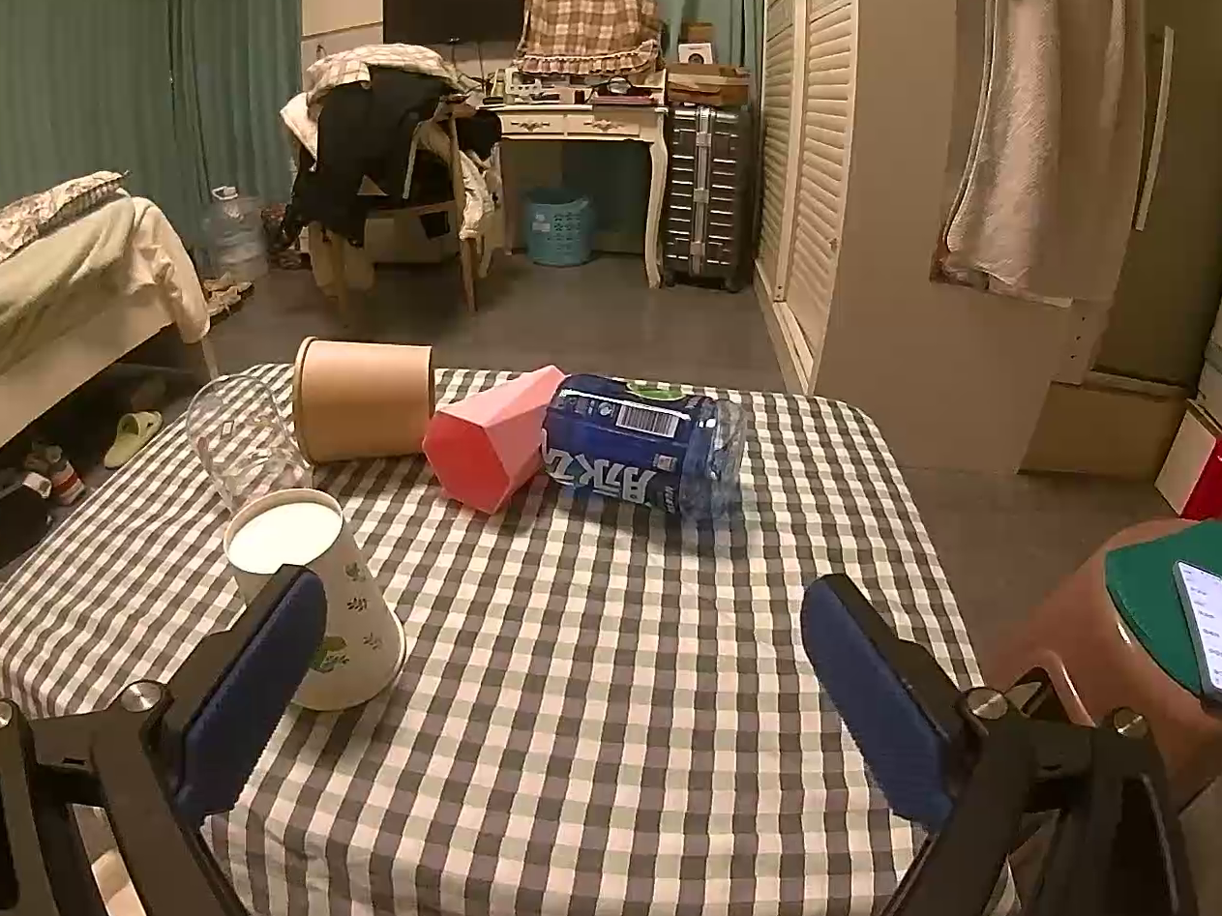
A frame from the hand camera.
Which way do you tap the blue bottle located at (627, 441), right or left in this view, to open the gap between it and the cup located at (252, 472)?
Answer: right
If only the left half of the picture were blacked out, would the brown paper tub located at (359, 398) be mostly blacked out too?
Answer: yes
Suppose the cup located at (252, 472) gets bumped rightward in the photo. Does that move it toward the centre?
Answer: yes
